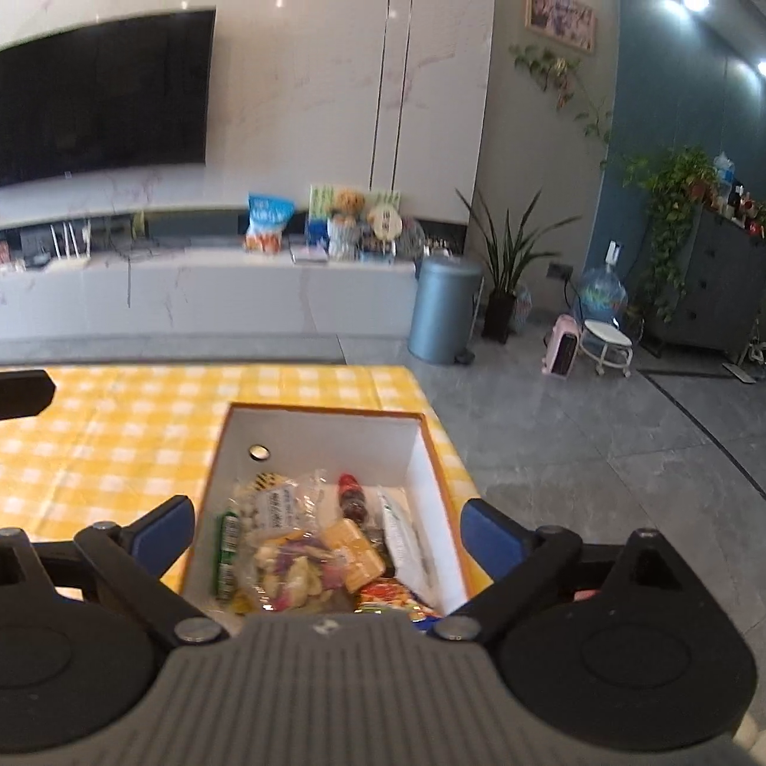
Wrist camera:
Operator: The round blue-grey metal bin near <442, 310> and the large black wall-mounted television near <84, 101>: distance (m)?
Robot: approx. 1.72 m
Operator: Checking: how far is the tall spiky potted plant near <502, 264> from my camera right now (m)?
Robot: approx. 1.94 m
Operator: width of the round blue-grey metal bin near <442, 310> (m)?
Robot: approx. 0.24 m
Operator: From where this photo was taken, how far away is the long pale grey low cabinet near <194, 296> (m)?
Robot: approx. 1.70 m
